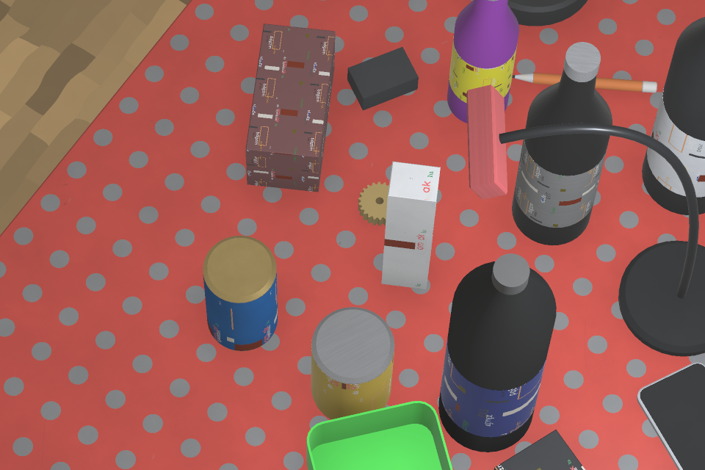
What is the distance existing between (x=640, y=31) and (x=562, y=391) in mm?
394

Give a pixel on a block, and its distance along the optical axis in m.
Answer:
(382, 78), 2.423 m

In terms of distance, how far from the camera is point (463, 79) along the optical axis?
7.744ft

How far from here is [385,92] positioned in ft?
7.945

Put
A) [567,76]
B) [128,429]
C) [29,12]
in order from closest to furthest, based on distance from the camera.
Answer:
[567,76] < [128,429] < [29,12]

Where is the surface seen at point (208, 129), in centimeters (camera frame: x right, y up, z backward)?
(-14.0, 10.3, -242.4)

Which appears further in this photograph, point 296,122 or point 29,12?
point 29,12

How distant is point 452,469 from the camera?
2.222m

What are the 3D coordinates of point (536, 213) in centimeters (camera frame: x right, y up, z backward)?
(17.2, 2.0, -232.7)

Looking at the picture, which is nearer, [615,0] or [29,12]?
[615,0]

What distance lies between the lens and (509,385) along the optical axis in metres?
2.139

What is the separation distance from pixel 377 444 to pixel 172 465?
0.619 feet

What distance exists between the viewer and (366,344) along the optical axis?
2213 mm

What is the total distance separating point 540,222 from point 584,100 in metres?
0.207

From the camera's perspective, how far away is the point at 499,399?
2.168 meters

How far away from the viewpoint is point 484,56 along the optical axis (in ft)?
7.570

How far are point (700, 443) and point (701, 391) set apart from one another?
0.051m

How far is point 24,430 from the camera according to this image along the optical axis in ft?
7.512
